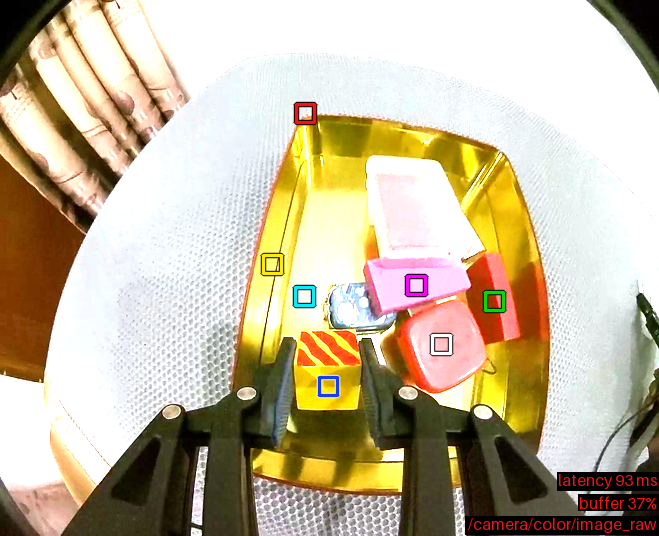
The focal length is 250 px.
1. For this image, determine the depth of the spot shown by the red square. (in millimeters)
272
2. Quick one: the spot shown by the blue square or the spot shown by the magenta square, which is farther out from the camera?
spot shown by the magenta square
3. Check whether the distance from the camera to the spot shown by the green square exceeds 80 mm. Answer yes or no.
yes
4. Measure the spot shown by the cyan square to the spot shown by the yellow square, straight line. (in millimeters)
33
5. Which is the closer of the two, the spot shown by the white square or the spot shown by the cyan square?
spot shown by the white square
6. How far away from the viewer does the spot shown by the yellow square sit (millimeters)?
175
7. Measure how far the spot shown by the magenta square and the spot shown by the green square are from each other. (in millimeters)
58
